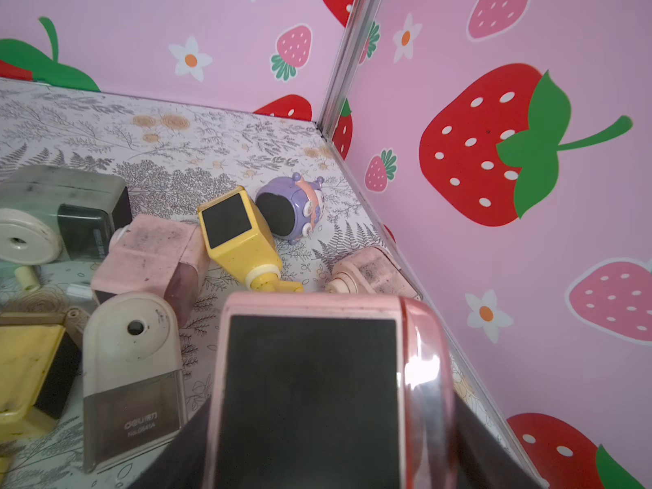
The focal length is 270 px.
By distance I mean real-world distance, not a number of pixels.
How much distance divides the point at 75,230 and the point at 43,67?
356 mm

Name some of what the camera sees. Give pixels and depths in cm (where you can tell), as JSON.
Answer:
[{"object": "purple round sharpener", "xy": [283, 212], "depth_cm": 30.7}, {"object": "pink sharpener", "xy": [313, 380]}]

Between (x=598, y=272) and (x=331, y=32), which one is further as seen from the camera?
(x=331, y=32)

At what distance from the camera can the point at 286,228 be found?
12.27 inches

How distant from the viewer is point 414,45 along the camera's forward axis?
1.339 feet

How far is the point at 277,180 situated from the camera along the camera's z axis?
1.054 ft

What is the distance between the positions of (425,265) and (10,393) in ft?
1.423

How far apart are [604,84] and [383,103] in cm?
30.5

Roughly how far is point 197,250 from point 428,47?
15.82 inches

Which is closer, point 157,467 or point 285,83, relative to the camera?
point 157,467

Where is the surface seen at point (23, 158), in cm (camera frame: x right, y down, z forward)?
(-33.1, -8.8, 30.4)

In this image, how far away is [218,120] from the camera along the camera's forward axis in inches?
18.95

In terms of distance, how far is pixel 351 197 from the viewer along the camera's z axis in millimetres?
471

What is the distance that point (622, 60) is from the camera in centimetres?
22.2

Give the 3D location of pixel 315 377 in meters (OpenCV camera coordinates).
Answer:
(-0.003, 0.029, 0.065)

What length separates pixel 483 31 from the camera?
31.8cm

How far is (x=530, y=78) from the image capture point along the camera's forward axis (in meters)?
0.280
